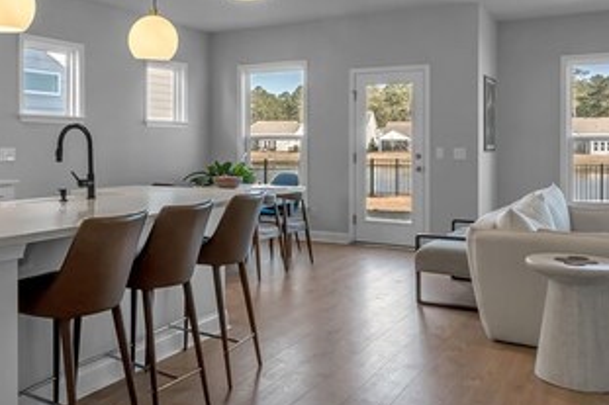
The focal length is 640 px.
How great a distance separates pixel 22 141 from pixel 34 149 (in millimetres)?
154

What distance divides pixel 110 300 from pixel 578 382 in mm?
2377

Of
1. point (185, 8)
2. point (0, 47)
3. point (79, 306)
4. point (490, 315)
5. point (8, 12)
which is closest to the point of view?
point (79, 306)

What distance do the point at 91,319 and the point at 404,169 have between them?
5.32 meters

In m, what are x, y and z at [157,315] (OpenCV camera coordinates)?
(-0.84, 0.64, 3.59)

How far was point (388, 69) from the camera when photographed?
304 inches

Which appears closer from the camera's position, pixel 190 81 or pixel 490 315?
pixel 490 315

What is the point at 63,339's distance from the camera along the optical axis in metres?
2.16

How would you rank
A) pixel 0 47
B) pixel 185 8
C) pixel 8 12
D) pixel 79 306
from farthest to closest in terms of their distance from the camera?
pixel 185 8 > pixel 0 47 > pixel 8 12 > pixel 79 306

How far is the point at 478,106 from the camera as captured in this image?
24.1 ft

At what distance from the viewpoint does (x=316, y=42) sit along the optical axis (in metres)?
8.06

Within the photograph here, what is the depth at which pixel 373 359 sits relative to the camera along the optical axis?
375 cm

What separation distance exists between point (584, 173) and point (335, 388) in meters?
5.71

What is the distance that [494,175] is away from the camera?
325 inches

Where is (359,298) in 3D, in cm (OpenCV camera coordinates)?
(40, 73, 516)

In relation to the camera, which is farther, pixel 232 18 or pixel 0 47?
pixel 232 18

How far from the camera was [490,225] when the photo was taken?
4.16m

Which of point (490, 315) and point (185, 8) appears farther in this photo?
point (185, 8)

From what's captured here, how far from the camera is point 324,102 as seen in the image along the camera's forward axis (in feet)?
26.6

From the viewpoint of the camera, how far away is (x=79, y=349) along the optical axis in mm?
2893

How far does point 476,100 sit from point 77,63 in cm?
433

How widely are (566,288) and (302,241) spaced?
4.84m

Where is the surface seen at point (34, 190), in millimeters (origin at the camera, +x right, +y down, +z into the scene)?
(-2589, -109, 5812)
